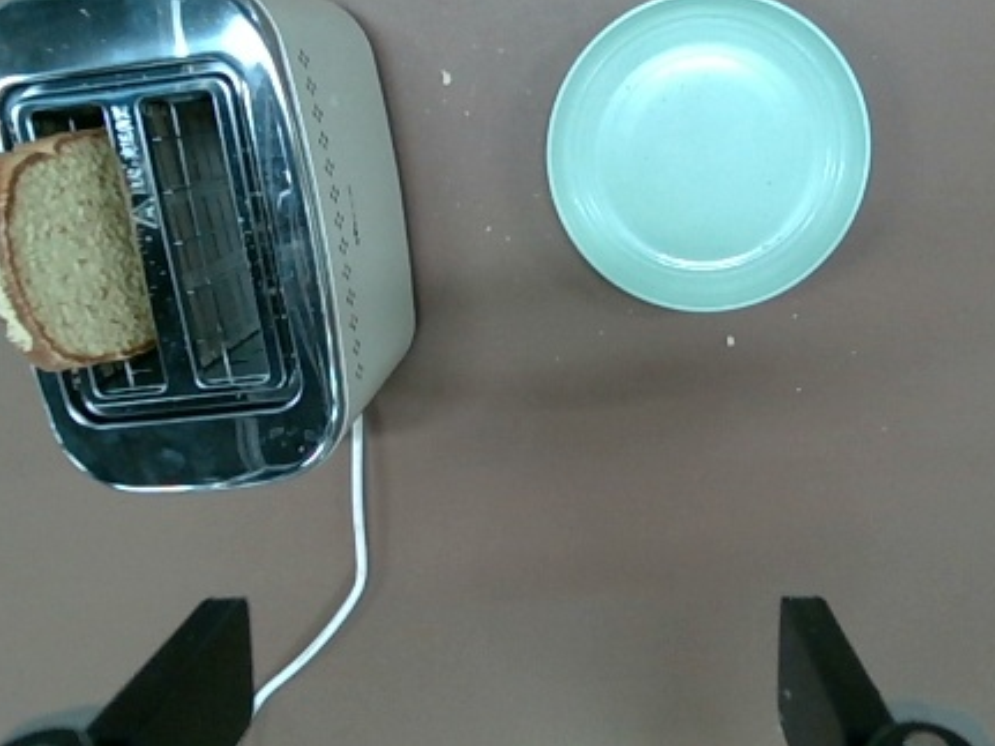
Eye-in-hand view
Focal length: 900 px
Hooking the toaster and towing it leftward across the picture would take it which way, away from the centre or toward the centre?
Answer: Away from the centre.
The toaster would vanish from the frame earliest under a pan in which direction, right or left?
Answer: Right.
